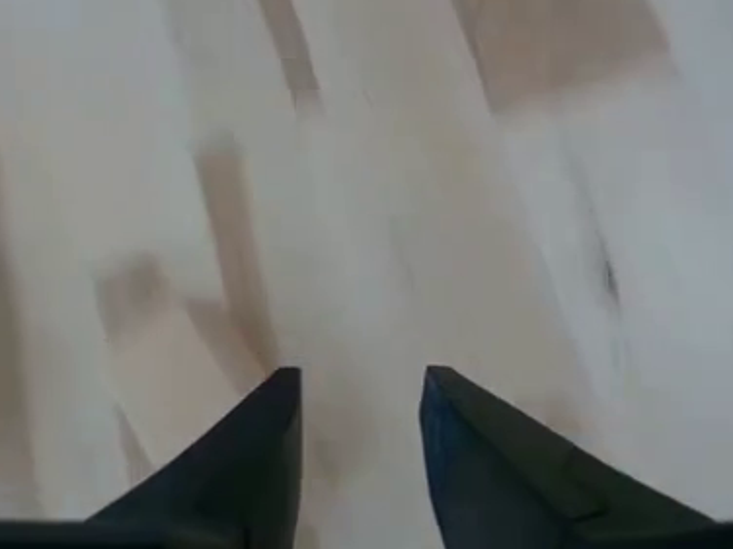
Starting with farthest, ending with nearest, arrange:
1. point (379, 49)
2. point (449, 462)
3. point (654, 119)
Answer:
point (379, 49), point (654, 119), point (449, 462)

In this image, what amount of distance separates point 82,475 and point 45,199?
0.091 meters

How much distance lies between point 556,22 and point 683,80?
3.5cm

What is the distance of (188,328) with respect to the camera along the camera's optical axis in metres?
0.182

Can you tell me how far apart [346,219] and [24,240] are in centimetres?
11.1

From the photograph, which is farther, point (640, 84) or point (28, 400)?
point (28, 400)

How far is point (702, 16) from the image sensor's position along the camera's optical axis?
16.4cm

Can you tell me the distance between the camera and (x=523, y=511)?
68mm

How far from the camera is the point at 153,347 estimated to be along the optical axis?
0.602 feet

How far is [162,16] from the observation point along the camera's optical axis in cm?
20.3

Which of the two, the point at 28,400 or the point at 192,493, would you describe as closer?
the point at 192,493

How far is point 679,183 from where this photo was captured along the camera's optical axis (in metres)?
0.158

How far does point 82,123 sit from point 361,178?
0.099 metres

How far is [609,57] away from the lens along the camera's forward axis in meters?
0.167

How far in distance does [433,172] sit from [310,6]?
2.57 inches

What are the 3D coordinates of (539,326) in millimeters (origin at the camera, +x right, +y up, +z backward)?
(42, -13, -160)

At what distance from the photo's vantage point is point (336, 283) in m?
0.174

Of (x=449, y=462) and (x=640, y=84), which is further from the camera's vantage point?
(x=640, y=84)

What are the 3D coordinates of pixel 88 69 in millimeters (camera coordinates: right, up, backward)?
(-94, 69, -207)

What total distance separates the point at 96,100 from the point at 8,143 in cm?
3.8

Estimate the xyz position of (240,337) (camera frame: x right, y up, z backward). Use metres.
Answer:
(-0.036, -0.018, -0.178)

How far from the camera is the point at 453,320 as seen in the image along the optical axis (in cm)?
16.5

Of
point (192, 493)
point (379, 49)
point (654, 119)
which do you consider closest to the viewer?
point (192, 493)
